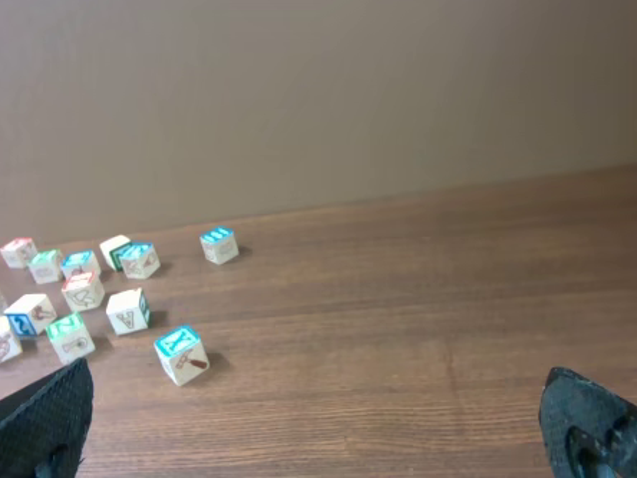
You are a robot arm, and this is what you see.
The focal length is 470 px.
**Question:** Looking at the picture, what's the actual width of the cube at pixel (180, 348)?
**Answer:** 3.3 cm

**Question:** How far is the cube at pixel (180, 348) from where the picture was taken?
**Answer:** 36.1 cm

